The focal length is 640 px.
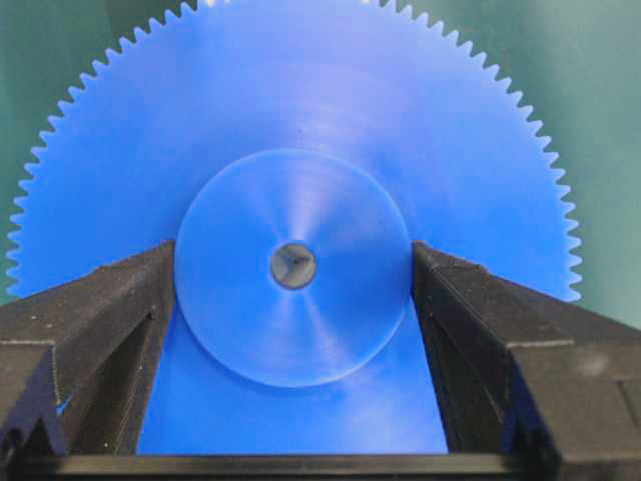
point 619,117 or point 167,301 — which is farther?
point 619,117

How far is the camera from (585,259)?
0.769ft

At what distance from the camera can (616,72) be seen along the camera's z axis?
8.65 inches

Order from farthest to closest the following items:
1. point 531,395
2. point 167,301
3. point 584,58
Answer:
point 584,58 > point 167,301 > point 531,395

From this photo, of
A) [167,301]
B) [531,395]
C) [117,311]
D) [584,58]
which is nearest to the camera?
[531,395]

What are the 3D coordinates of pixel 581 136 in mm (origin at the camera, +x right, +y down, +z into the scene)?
(97, -35, 226)

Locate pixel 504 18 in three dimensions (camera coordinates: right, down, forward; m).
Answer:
(0.067, -0.075, 0.218)

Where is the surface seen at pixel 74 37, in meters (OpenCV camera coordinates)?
(-0.084, -0.072, 0.229)

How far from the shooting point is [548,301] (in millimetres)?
116

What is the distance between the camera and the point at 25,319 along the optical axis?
109 millimetres

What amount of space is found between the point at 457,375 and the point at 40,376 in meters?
0.08

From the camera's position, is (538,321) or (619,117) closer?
(538,321)

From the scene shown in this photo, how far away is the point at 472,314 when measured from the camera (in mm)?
115

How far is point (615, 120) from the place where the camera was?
22.3 centimetres

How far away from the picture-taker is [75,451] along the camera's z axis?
122 mm

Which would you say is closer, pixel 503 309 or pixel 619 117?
pixel 503 309

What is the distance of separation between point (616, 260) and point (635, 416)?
16.2 centimetres

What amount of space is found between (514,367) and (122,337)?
0.08 meters

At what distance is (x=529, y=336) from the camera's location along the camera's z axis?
9.9cm

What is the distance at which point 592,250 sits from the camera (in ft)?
0.77

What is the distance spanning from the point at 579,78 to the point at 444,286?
0.13 m

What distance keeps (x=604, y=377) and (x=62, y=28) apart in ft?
0.70
